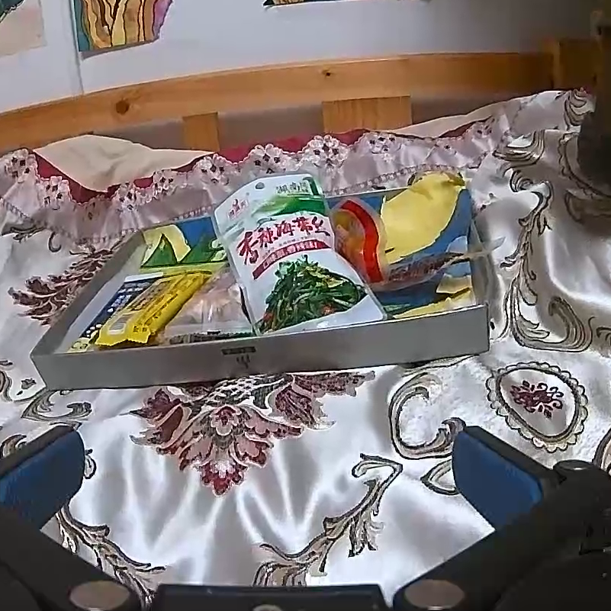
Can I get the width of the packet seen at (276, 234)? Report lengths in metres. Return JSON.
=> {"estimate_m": 0.08}
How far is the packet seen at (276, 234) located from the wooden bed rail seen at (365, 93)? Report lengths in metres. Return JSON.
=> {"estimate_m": 0.39}
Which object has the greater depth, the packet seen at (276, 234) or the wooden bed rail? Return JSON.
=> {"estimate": "wooden bed rail"}
